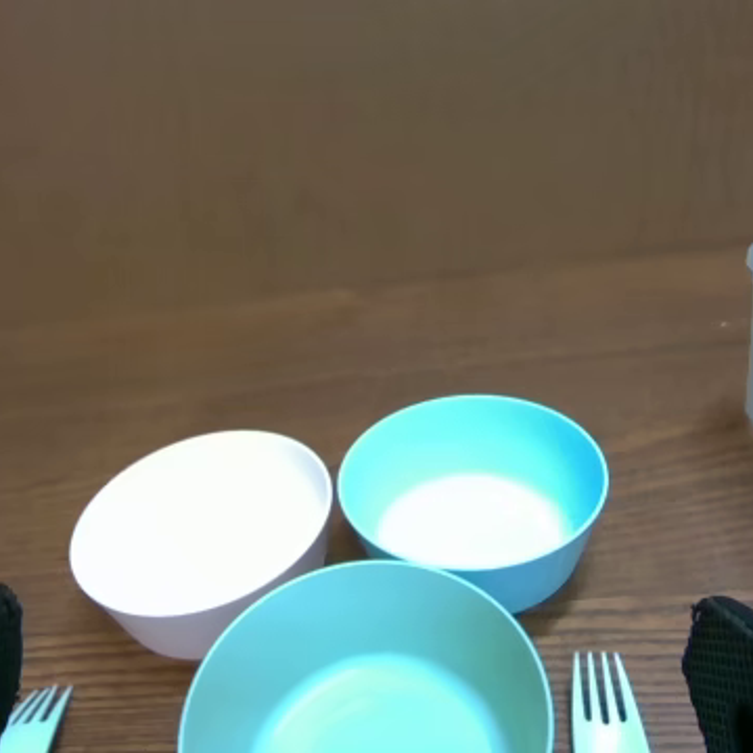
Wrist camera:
the fork near (x=34, y=720) relative to the jaws, all three axes please
I need it in metres. Leave out the unit. Positive means right and down and forward.
Answer:
-0.130, +0.170, +0.111
In the hand cam, gripper up or down to aim squarely at the green bowl near (x=379, y=659)?
Answer:
down
Relative to my fingertips, how far to the side is the green bowl near (x=379, y=659) (metres)? Leave out the unit. Count right as positive.
Answer:
+0.009
how far sideways is the teal cup near (x=475, y=471) from the tool tip
I need it in metres. Leave out the unit. Use signs: + is right.
Answer:
+0.063
Along the approach direction, how far is the teal cup near (x=475, y=471) past the fingertips (metres)? Leave out the unit.
Answer:
0.239
0.05m forward along the gripper axis — would that still leave it short of the green bowl near (x=379, y=659)? (Y/N)
Answer:
Y
